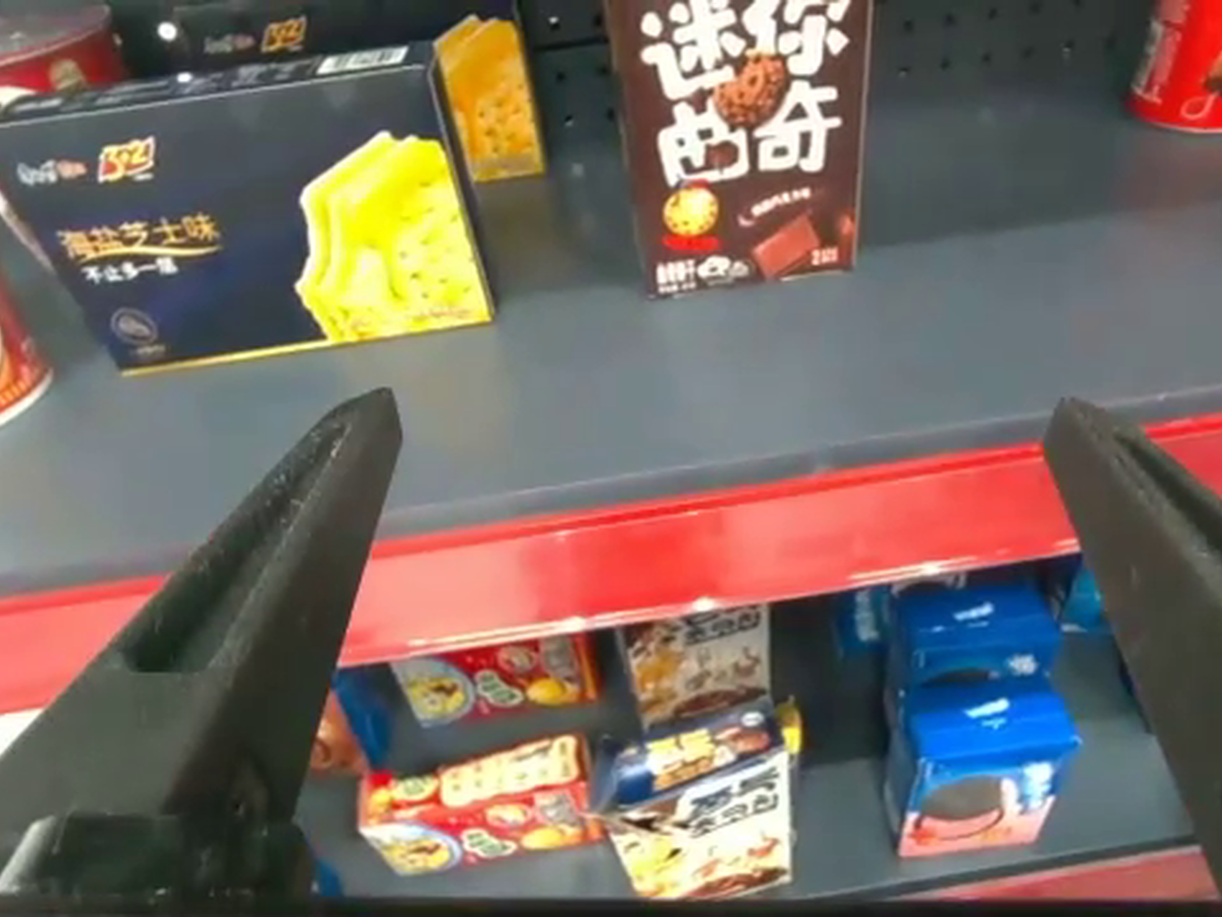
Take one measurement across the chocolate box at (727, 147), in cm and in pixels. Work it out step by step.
Actual size: about 9.2 cm
Endpoints: (625, 147), (861, 147)
Apparent size = 861 - 625 = 236 px
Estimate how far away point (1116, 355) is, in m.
0.304
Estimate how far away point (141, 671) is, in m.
0.077
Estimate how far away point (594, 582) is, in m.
0.258
